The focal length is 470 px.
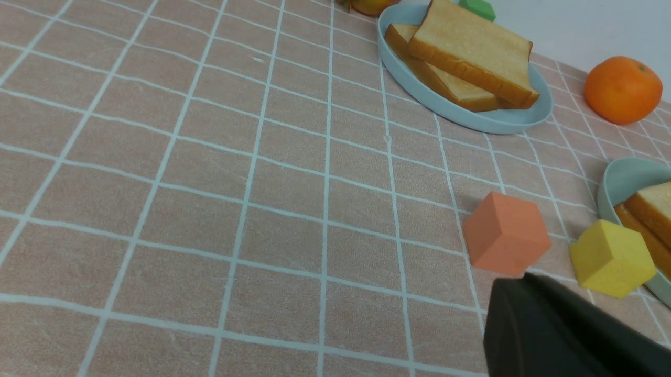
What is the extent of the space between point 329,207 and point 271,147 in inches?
2.12

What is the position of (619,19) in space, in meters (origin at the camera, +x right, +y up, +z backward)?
(0.328, 0.205, -0.555)

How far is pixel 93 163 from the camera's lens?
0.773ft

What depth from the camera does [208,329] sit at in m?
0.204

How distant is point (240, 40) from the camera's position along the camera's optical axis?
364mm

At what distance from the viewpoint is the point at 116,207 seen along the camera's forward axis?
0.224m

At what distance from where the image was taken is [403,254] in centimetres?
28.3

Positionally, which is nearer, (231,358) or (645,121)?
(231,358)

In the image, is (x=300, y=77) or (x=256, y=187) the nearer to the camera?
(x=256, y=187)

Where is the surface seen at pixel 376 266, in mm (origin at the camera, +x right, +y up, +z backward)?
(22, -41, -268)

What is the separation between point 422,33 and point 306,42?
0.335 feet

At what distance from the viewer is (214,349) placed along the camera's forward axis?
199 millimetres

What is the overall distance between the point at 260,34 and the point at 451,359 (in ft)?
0.923

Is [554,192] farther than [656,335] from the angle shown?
Yes

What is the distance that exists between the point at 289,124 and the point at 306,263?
112mm

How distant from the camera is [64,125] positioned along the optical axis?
24.4cm

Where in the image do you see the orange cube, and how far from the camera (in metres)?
(503,232), 0.282 metres

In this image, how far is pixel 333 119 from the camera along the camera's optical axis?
1.134 ft
